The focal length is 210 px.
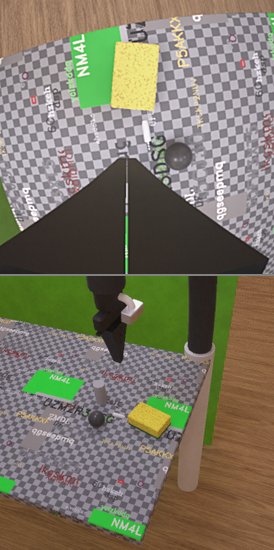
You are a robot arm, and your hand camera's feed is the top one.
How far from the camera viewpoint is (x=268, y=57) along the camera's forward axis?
28.7 cm

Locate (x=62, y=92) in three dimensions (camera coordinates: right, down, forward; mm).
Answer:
(-118, -68, 305)

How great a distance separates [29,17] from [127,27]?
3.421 feet

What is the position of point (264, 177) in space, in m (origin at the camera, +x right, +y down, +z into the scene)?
(0.238, 0.083, 0.333)

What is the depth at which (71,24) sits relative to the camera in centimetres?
96.0

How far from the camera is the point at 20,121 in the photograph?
0.316 meters

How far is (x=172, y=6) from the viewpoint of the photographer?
0.935 m

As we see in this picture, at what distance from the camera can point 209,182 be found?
0.333 m

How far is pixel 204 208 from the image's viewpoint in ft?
1.129

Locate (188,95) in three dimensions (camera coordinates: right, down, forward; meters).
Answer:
(0.079, -0.063, 0.303)

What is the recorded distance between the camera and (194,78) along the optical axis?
11.73 inches

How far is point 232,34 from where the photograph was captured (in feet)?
0.923

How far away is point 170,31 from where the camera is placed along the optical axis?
11.15 inches
